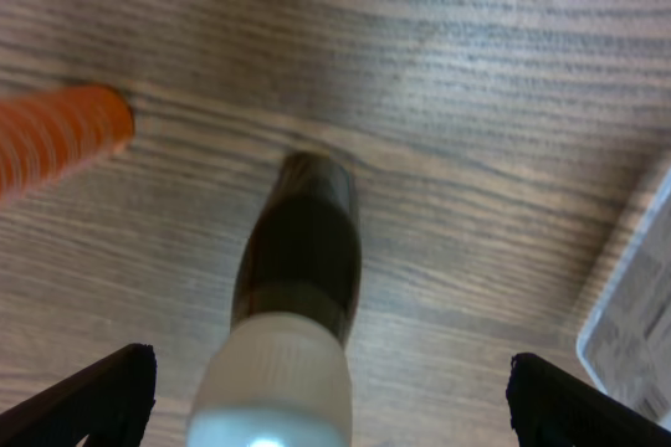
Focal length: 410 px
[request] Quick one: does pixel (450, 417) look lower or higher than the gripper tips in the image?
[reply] lower
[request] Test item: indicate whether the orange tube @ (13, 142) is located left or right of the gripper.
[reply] left
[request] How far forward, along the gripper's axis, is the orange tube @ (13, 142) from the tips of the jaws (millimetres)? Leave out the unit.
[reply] 30
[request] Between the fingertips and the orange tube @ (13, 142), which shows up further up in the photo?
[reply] the orange tube @ (13, 142)
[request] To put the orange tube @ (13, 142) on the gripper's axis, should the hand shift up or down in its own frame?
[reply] up
